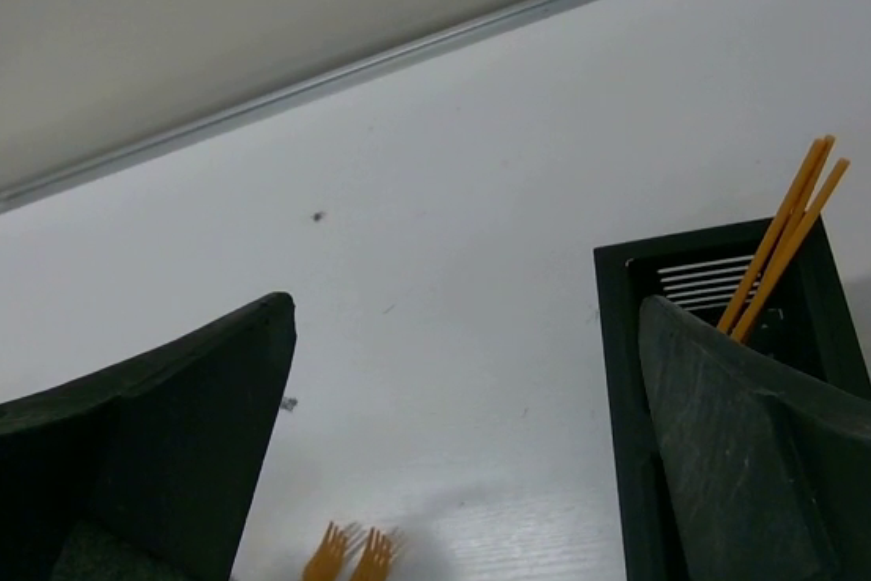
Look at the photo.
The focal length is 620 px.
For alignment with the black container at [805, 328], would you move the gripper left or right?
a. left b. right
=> b
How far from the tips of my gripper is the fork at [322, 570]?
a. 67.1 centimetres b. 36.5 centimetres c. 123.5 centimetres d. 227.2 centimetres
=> b
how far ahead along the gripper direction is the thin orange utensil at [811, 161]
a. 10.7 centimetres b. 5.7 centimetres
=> a
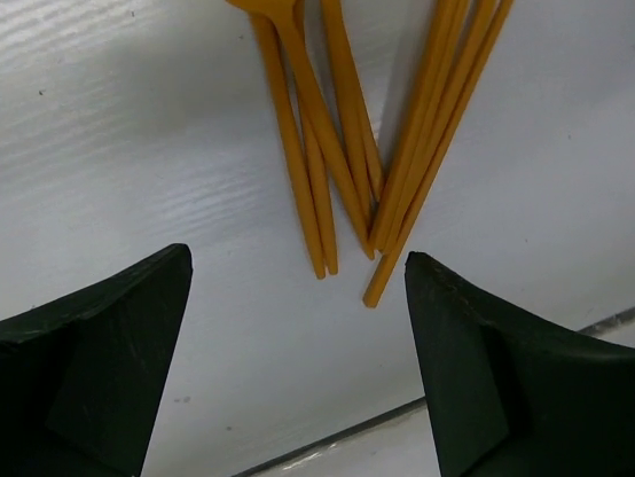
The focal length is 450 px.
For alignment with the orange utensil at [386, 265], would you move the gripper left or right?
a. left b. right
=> b
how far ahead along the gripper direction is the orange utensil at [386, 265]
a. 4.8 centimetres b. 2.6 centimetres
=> a
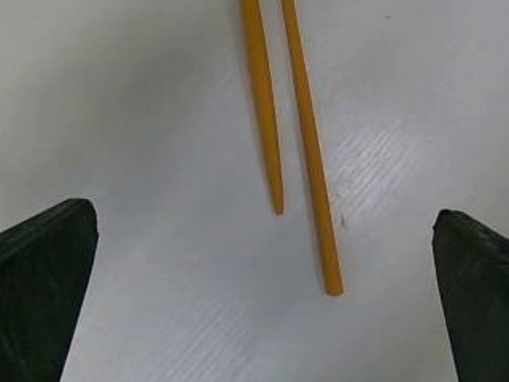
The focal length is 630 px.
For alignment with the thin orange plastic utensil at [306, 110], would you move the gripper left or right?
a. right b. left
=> a
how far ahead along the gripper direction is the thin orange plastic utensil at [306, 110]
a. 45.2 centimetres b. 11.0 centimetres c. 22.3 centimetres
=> b
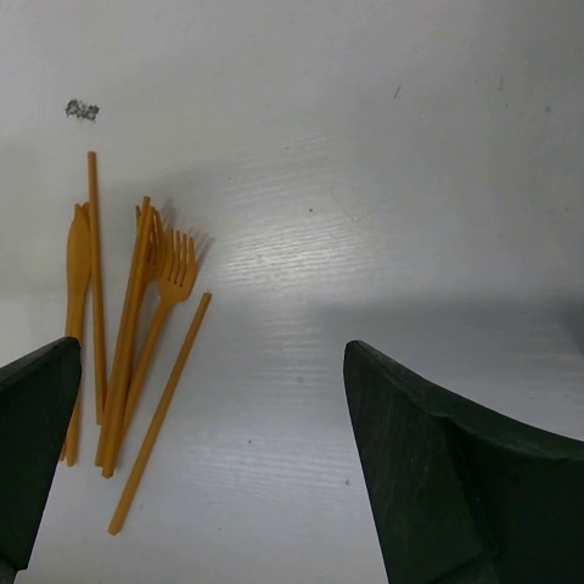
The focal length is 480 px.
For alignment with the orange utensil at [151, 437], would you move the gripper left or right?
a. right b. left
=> b
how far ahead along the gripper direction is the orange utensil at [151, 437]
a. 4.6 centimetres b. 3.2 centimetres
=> a
